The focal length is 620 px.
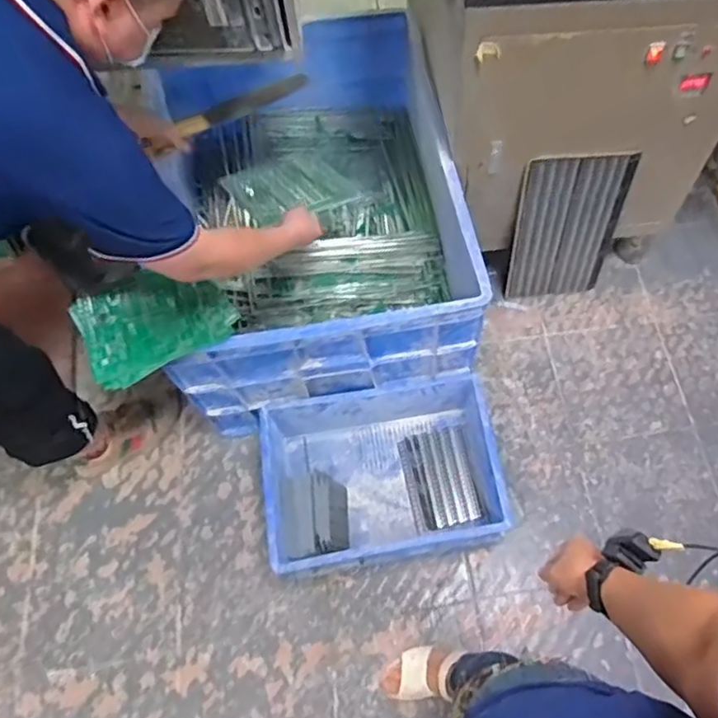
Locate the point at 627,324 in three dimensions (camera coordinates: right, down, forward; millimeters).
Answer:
(737, -96, 1607)

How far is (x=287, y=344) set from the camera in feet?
3.773

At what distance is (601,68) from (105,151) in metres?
0.871

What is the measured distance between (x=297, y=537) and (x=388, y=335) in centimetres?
46.4

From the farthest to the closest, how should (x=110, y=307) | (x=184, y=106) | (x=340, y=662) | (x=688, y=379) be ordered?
(x=184, y=106) → (x=688, y=379) → (x=340, y=662) → (x=110, y=307)

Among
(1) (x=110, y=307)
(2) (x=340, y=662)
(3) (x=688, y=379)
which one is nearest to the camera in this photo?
(1) (x=110, y=307)

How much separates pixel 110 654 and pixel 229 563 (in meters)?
0.282

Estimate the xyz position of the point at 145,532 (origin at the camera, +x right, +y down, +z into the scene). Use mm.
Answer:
(-471, 392, 1482)

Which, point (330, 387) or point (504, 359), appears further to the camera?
point (504, 359)

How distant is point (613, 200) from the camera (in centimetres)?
134.9

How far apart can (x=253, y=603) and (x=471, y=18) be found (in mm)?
1229

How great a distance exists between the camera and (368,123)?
169.9cm

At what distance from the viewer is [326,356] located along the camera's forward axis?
4.083 ft

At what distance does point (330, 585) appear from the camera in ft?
4.514

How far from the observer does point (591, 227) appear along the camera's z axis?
1.435 m

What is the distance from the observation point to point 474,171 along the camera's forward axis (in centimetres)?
128.9

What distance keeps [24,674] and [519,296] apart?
1.404 m

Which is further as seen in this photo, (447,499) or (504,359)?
(504,359)

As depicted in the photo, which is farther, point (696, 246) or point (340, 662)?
point (696, 246)

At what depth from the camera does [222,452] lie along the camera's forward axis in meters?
1.528

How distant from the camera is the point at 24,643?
55.28 inches

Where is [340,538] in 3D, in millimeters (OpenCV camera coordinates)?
(-34, 393, 1371)

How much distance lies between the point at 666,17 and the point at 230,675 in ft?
4.911
